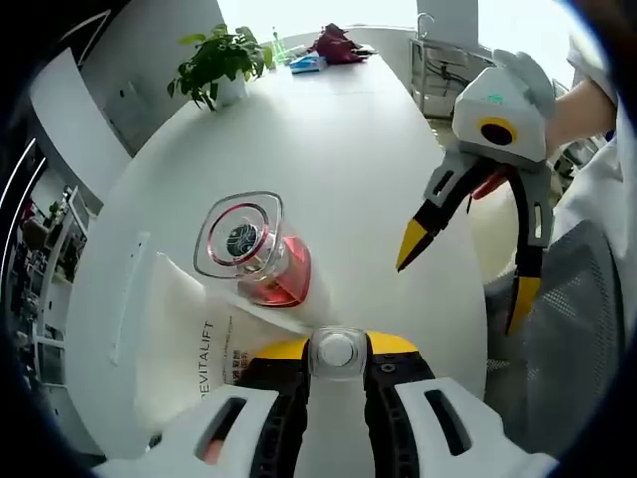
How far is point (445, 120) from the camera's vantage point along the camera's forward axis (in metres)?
1.563

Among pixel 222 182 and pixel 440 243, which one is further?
pixel 222 182

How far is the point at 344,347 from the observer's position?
90 mm

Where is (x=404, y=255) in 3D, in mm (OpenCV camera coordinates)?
(74, 15, 180)

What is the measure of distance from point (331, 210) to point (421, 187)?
137 millimetres

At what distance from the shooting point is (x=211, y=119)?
56.5 cm

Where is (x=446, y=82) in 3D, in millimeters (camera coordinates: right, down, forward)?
(1131, -1428, 1267)

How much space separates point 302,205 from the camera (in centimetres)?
29.3

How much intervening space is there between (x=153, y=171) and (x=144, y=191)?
0.094 m

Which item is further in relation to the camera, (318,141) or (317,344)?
(318,141)

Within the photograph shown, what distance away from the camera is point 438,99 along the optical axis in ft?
4.498

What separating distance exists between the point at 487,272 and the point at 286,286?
128.3cm

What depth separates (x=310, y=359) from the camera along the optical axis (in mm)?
89

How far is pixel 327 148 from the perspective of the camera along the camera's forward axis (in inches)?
13.81

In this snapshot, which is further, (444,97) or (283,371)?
(444,97)

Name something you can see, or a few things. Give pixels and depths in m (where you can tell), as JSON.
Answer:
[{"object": "white table", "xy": [328, 149], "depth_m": 0.349}, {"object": "silver cap", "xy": [336, 356], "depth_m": 0.088}, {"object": "pump bottle", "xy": [247, 248], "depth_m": 0.074}, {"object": "white tube", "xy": [193, 349], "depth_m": 0.052}, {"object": "potted plant", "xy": [221, 61]}]

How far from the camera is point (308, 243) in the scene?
26.1 cm

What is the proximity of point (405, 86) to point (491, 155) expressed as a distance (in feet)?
6.998
